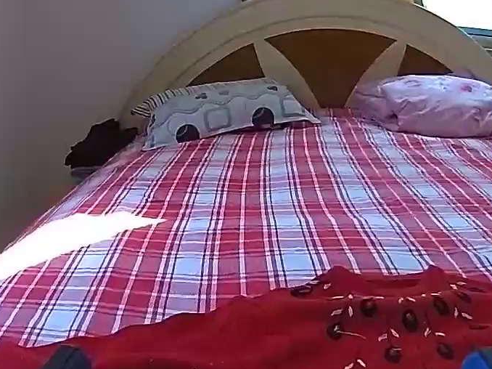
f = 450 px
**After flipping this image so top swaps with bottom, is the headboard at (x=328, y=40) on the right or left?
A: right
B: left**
A

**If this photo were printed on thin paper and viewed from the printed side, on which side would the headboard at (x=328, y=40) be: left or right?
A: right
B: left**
A

